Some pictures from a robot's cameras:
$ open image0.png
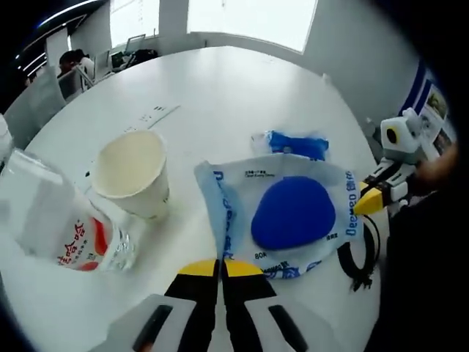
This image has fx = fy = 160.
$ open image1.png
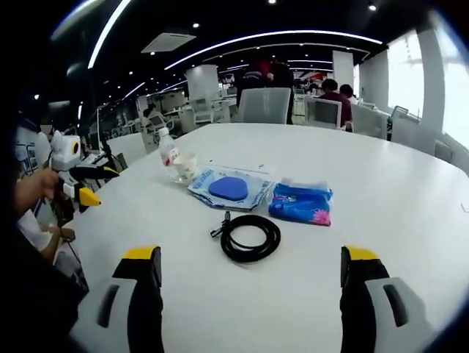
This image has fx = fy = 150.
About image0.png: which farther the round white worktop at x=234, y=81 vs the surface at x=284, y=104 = the round white worktop at x=234, y=81
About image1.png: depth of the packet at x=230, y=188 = 39.7 cm
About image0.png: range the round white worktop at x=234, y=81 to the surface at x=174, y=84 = 18.4 cm
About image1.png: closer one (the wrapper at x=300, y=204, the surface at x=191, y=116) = the wrapper at x=300, y=204
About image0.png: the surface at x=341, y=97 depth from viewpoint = 61.0 cm
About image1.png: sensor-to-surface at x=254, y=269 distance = 22.8 cm
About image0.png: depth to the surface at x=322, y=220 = 15.7 cm
